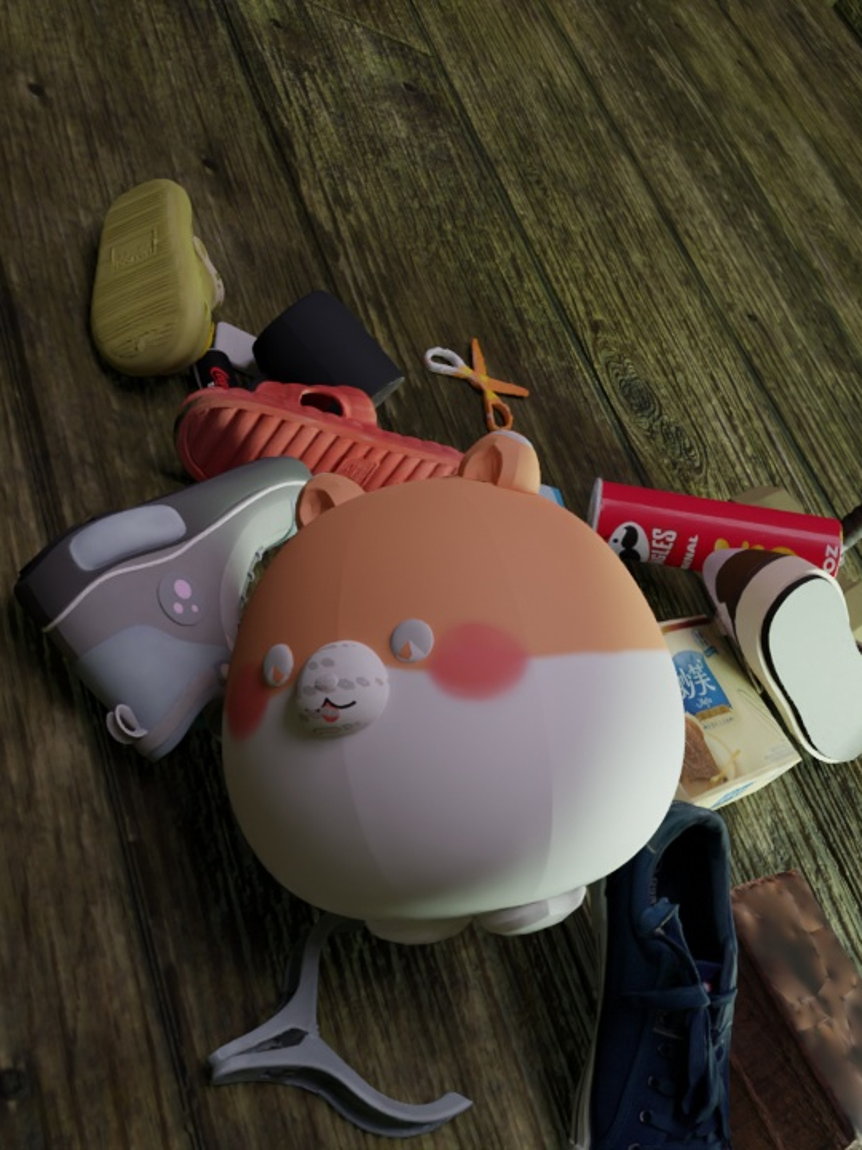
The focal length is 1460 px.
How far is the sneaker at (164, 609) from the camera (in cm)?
94.4
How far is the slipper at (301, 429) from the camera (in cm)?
108.8
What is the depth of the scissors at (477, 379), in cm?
137.8
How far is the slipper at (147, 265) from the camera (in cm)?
111.4
